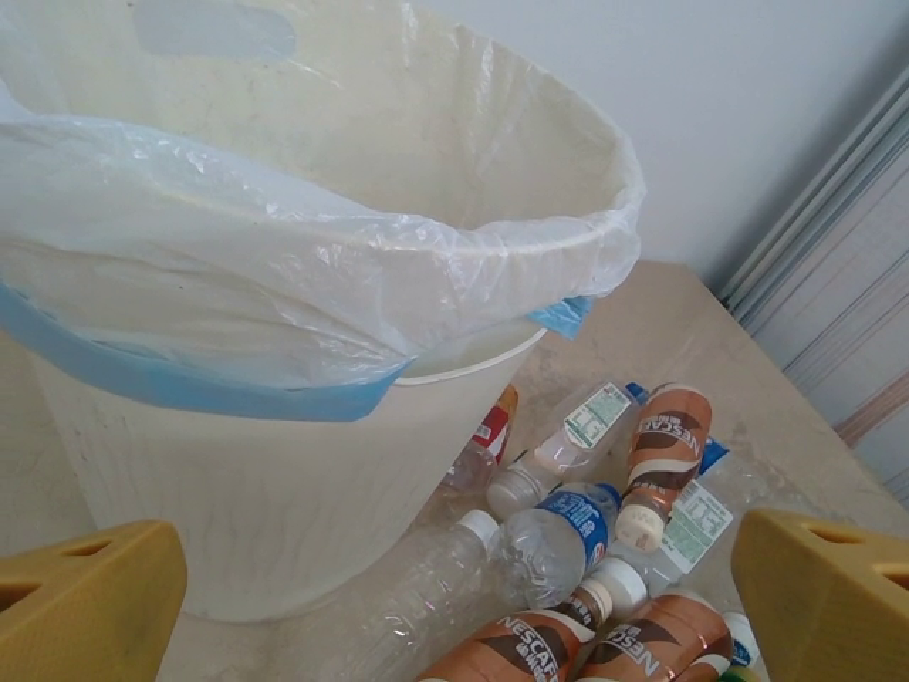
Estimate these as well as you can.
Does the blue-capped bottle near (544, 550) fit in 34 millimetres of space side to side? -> no
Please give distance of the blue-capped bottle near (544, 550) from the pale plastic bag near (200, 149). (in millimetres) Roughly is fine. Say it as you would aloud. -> three hundred twenty-five millimetres
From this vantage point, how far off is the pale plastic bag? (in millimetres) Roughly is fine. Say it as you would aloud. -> one hundred seventeen millimetres
